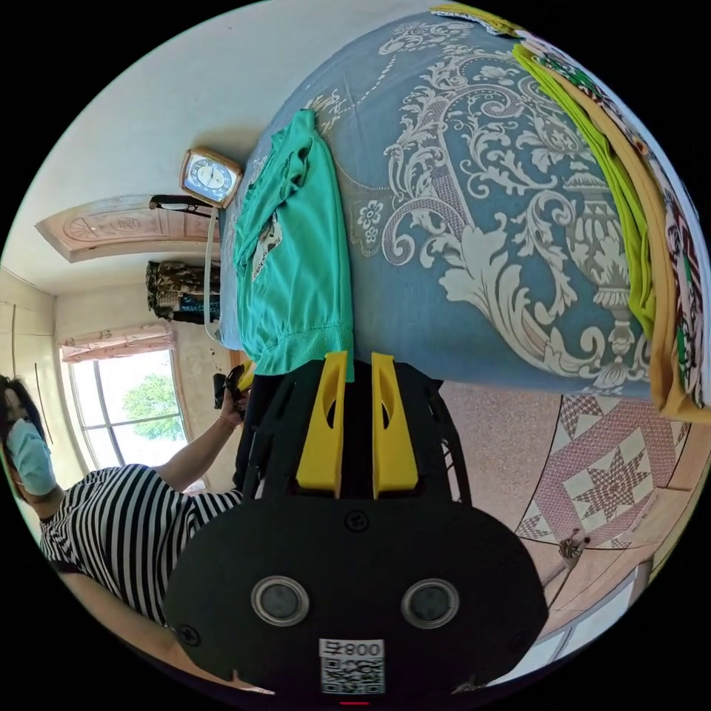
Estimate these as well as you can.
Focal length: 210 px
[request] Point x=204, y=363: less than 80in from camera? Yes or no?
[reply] no
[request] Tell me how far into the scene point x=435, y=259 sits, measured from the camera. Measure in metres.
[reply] It's 0.172m away.
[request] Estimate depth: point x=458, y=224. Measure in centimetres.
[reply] 15.0cm.
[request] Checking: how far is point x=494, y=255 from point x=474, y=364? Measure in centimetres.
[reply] They're about 9.5cm apart.
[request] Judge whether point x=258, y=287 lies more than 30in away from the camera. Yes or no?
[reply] no
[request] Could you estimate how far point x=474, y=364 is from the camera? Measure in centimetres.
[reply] I'd say 17.0cm.
